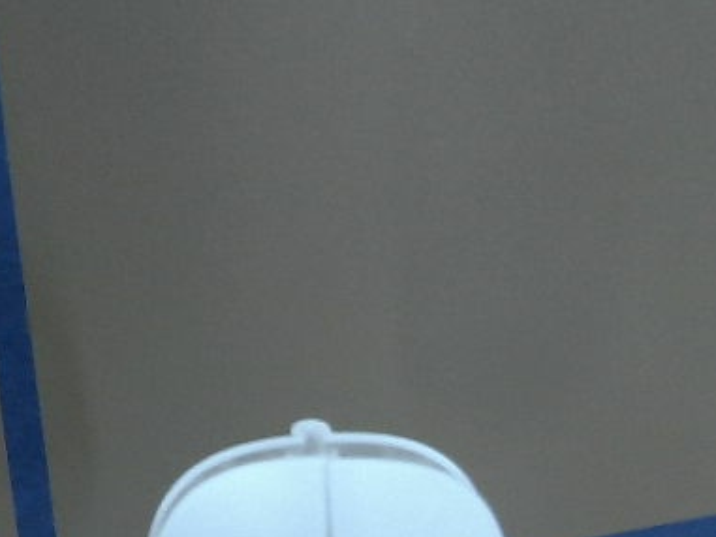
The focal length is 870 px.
Question: Which of these is closer to the viewer: the surface at <536, 474> or the surface at <329, 530>?
Answer: the surface at <329, 530>

Question: Report the depth value at the surface at <89, 318>.
Answer: 23 cm

Question: How far is the surface at <596, 149> from where the picture was taken?
Answer: 27 cm

Question: From the camera's viewpoint, is the surface at <0, 265> closer in than the surface at <574, 79>? Yes or no?
Answer: yes

Question: Is the gap between the camera and the surface at <170, 455> smaller than 52 cm? Yes or no?
Answer: yes

Question: How far do you reckon the surface at <536, 474> is from the surface at <0, 265>?
Answer: 17 cm

